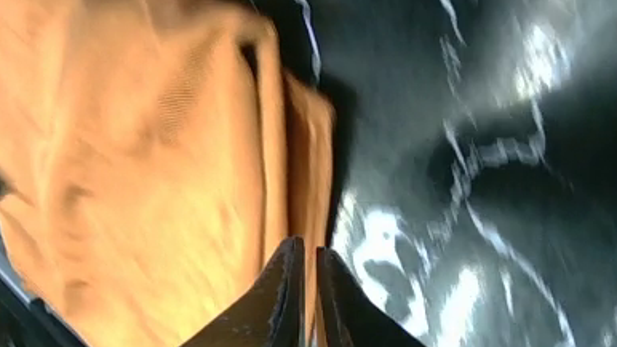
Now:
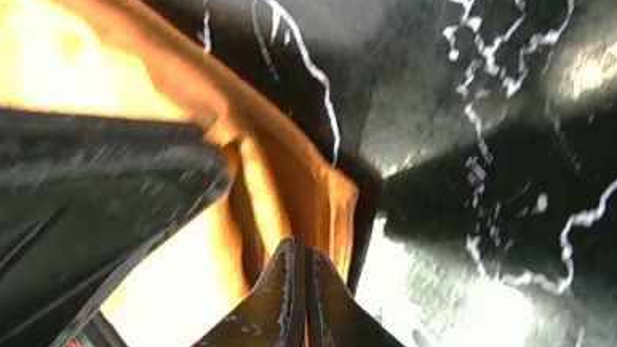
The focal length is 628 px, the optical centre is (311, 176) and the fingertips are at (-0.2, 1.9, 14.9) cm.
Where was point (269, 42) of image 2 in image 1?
out of view
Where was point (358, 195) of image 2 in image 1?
[336, 116]
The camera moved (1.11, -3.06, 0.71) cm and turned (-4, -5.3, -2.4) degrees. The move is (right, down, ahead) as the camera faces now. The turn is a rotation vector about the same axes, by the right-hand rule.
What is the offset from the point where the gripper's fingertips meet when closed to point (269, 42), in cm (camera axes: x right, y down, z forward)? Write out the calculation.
Same point in image 1: out of view, so can't triangulate
Estimated depth ≈ 14.9 cm
Right of the camera = (x - centre x) × depth / focal length = (269 - 311) × 14.9 / 628 = -1.0 cm
Down from the camera = (y - centre y) × depth / focal length = (42 - 176) × 14.9 / 628 = -3.2 cm
From the fingertips = (right, down, depth) - fingertips = (-1.0, -3.2, 14.9) - (-0.2, 1.9, 14.9) = (-0.8, -5.1, 0.0) cm
Would the fingertips close on that exact spot? no
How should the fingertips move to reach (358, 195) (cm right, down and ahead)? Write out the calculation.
Same point in image 1: (336, 116)
Lens distortion: small
Without the rotation = (336, 116) rotated by (4, 5.3, 2.4) degrees = (399, 73)
Parallax in y = 73 - 195 = -122 px
Pixels from centre = 73 - 176 = -103 px
Depth = (focal length × move down - pixels from centre × move ahead) / parallax = (628 × (-3.06) - (-103) × 0.71) / (-122) = (-1921.68 - (-73.13)) / (-122) = -1848.55 / (-122) = 15.2 cm
Right of the camera = (x - centre x) × depth / focal length = (358 - 311) × 15.2 / 628 = 1.1 cm
Down from the camera = (y - centre y) × depth / focal length = (195 - 176) × 15.2 / 628 = 0.5 cm
From the fingertips = (right, down, depth) - fingertips = (1.1, 0.5, 15.2) - (-0.2, 1.9, 14.9) = (1.3, -1.4, 0.3) cm
Would the fingertips close on that exact spot? maybe
